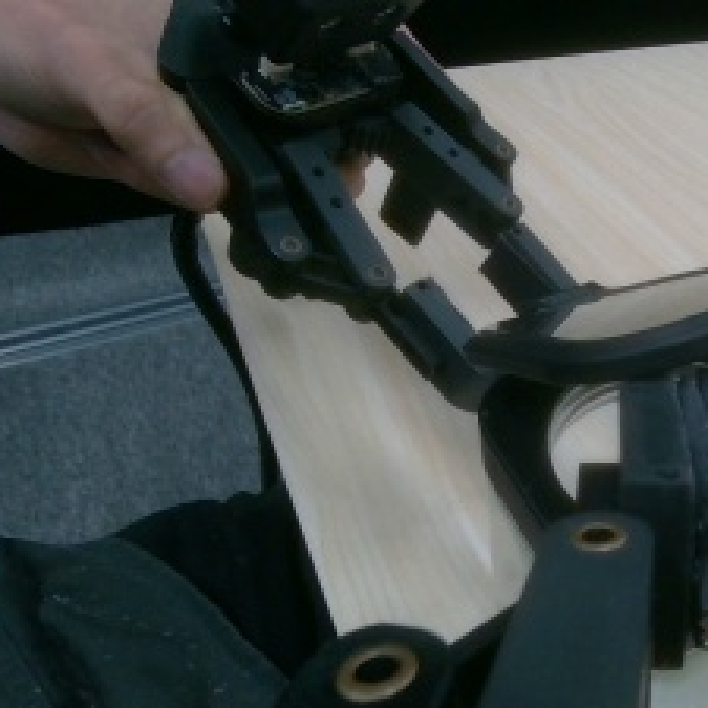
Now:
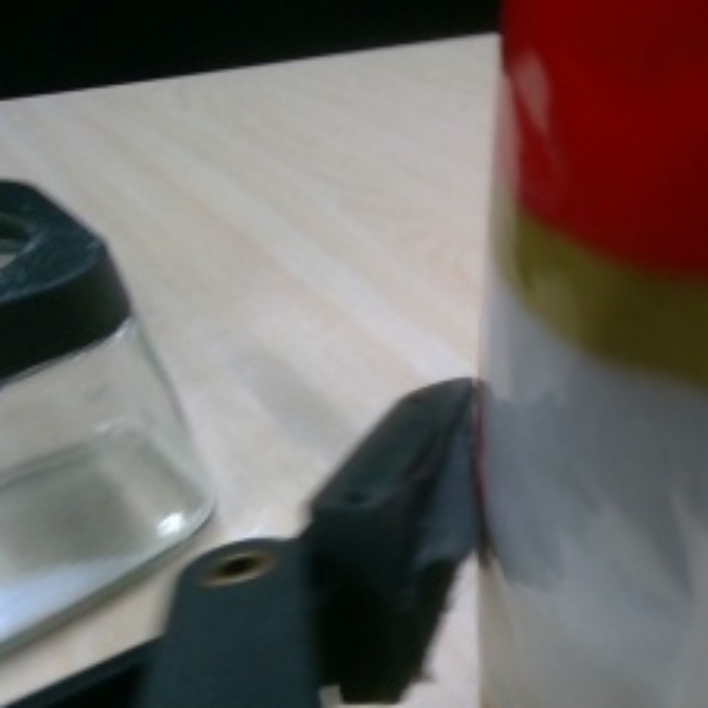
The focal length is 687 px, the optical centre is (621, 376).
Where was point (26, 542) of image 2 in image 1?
hidden
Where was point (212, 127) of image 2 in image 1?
[589, 127]
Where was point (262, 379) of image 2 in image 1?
out of view
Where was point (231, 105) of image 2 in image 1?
[597, 101]
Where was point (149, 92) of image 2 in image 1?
[520, 75]
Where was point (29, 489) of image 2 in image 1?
hidden
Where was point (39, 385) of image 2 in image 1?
out of view
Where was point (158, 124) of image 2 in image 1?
[541, 117]
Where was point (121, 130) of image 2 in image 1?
[511, 120]
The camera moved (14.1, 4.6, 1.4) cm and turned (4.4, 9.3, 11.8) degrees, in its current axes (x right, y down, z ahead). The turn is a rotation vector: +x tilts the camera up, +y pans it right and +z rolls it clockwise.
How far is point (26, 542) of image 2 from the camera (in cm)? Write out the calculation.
In image 1: hidden, so can't triangulate
Depth by eye ≈ 18.4 cm
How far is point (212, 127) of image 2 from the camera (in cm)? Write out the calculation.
In image 1: (589, 127)
Lens distortion: small
Without the rotation = (589, 127) rotated by (-4.4, -9.3, -11.8) degrees = (433, 202)
Disparity in x = 433 − 212 = 221 px
Pixels from centre = 433 − 621 = -188 px
Depth = (focal length × move right − pixels from centre × move ahead) / disparity = (687 × 14.1 − (-188) × 1.4) / 221 = (9686.7 − (-263.2)) / 221 = 9949.9 / 221 = 45.0 cm
